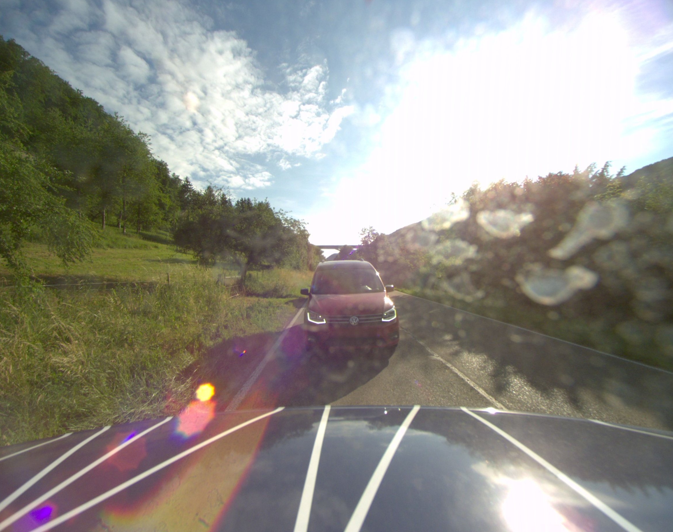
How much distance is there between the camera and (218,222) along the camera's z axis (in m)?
17.6

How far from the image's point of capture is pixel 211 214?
18.3 meters

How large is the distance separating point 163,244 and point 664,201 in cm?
5207

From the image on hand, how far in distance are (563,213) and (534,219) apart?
1039 mm

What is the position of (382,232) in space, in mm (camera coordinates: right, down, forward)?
(11914, -8826, 71011)

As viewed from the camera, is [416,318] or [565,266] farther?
[565,266]

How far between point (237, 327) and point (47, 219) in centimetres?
584

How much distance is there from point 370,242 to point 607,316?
56.7 meters

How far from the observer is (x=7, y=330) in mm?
3740

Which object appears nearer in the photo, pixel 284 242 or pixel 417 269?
pixel 284 242

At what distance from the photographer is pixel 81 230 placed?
6892mm

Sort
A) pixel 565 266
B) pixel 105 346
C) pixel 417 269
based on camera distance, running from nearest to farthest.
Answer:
pixel 105 346 → pixel 565 266 → pixel 417 269

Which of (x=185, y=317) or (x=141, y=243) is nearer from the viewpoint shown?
(x=185, y=317)

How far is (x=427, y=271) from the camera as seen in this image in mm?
23520

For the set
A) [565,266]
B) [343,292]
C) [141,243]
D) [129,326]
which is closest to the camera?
[129,326]

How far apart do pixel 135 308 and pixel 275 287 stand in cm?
1146

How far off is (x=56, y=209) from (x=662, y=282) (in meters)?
16.5

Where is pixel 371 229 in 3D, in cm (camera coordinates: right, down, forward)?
(873, -911, 6743)

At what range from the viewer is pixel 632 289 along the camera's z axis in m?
8.33

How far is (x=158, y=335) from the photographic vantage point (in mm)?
5495

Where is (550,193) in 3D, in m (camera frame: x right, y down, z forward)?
(9.94, -3.34, 12.77)

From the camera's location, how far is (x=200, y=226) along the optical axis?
18339 mm

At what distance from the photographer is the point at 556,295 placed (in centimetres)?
1150
